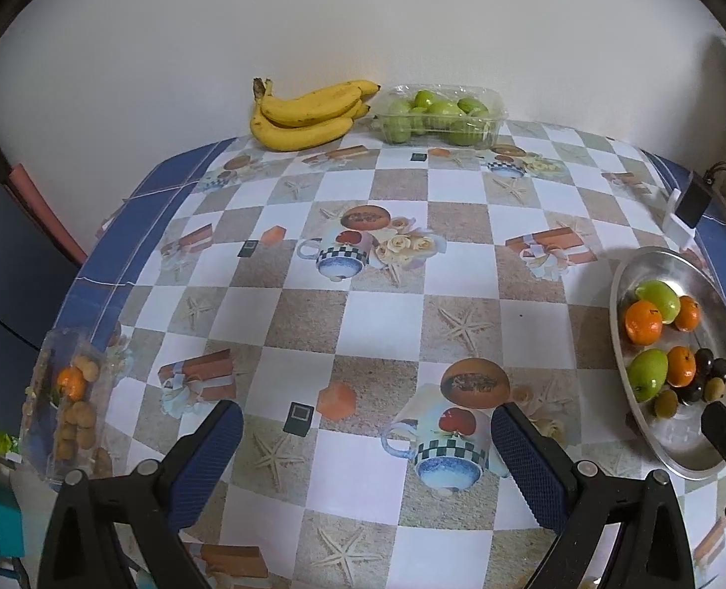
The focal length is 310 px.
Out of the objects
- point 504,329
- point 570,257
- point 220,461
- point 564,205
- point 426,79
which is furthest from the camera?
point 426,79

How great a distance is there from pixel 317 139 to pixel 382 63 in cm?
17.9

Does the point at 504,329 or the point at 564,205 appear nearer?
the point at 504,329

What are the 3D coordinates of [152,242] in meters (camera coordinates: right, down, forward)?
(-0.324, -0.086, 0.386)

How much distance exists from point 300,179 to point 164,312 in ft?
0.795

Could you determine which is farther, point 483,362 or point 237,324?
point 237,324

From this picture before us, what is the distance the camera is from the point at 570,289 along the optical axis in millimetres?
235

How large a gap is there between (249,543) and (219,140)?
27.28 inches

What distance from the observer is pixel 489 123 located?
0.343m

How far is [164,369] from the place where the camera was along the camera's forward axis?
0.257 meters

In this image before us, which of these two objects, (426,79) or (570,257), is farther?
(426,79)

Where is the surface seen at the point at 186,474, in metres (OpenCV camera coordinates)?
(-0.048, 0.047, 0.061)

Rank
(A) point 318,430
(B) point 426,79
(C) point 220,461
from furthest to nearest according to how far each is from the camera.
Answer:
1. (B) point 426,79
2. (A) point 318,430
3. (C) point 220,461

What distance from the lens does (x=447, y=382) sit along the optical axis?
212 millimetres

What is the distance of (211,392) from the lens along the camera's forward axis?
236mm

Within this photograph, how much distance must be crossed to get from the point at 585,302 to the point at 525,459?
8.61 inches

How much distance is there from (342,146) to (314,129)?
0.053 m

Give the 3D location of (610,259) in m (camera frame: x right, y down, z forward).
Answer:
(0.261, -0.042, 0.243)

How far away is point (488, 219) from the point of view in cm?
29.4

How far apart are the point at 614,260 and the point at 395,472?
300 millimetres

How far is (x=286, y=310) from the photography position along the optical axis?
0.272 metres

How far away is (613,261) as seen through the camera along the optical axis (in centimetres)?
24.1

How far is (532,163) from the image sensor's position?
341 mm
